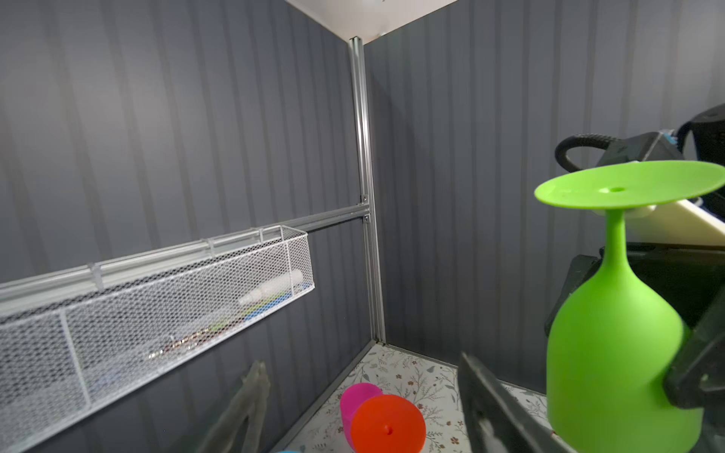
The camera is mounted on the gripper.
What's the camera's distance to pixel column 86, row 327? Answer: 25.6 cm
Is pixel column 125, row 197 out past 20 cm from the camera? Yes or no? Answer: yes
Where along the depth axis is pixel column 487, row 313, counting from the camera? Answer: 73.2 cm
10 cm — is pixel column 73, row 398 closer than that to the camera? Yes or no? Answer: no
How far away does pixel column 300, row 224 sit from the point where this was shot? Answer: 63.0 cm
Tell me the distance from the camera to pixel column 397, row 303. Answer: 89.9 cm
